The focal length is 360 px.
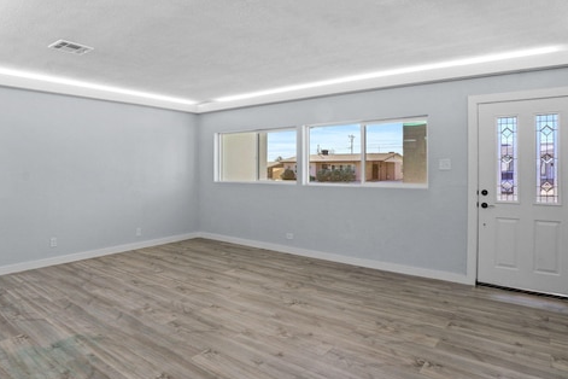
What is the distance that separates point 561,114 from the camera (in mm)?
3720

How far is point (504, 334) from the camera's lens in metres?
3.00

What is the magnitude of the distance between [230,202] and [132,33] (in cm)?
384

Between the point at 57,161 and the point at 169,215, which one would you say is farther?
the point at 169,215

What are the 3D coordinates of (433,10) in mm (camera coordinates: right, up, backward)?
(1152, 1388, -2724)

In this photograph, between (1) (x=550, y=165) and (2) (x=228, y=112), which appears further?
(2) (x=228, y=112)

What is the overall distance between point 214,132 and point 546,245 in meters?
5.37

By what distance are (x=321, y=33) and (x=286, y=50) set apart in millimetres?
583

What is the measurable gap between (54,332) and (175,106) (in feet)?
14.4

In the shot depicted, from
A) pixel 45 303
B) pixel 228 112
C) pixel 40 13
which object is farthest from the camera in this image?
pixel 228 112

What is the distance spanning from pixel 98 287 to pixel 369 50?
13.1ft

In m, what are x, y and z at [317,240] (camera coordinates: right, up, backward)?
(0.51, -0.78, -5.49)

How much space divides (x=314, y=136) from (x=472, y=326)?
11.3ft

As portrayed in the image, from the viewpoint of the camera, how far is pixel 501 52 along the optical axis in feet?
12.3

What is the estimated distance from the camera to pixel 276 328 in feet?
10.1

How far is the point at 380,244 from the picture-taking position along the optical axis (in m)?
4.88

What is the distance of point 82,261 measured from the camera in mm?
5235

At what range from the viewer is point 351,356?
264 centimetres

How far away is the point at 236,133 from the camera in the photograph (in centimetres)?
670

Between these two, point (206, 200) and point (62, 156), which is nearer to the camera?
point (62, 156)

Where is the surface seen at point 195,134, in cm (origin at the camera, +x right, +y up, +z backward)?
(-178, 111, -707)

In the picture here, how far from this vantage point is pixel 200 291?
401 centimetres

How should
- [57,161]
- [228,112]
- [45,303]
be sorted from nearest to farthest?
1. [45,303]
2. [57,161]
3. [228,112]
